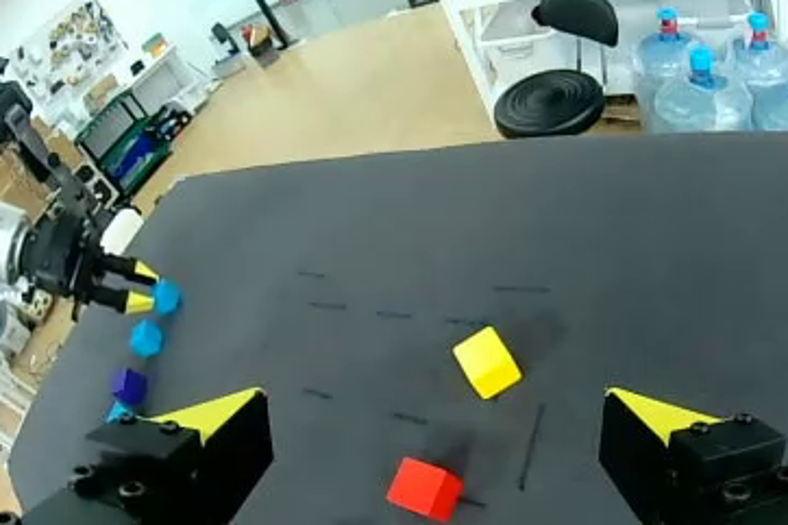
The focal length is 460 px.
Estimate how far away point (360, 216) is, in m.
0.48
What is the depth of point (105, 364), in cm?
49.7
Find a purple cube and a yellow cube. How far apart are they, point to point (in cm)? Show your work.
Purple cube: pixel (129, 386), depth ≈ 41.0 cm
Yellow cube: pixel (488, 364), depth ≈ 27.8 cm
Difference in the image plane ≈ 39.9 cm
Depth difference = 41.0 - 27.8 = 13.2 cm
Straight-line distance = √(difference in the image plane² + depth difference²) = √(39.9² + 13.2²) = 42.0 cm
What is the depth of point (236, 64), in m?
4.51
